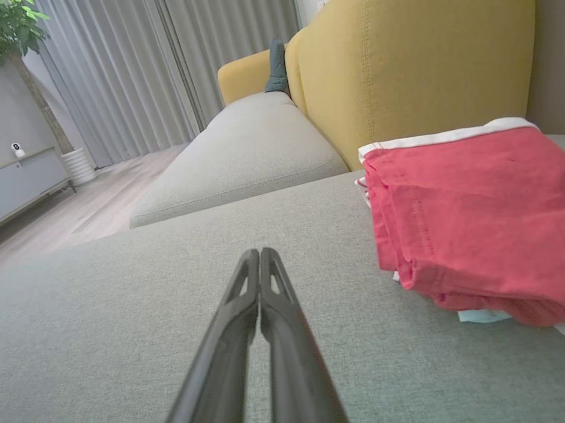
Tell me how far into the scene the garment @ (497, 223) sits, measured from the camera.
Around 183 mm
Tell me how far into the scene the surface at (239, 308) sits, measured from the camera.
Around 75 mm
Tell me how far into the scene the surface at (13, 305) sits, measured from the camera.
Around 339 mm
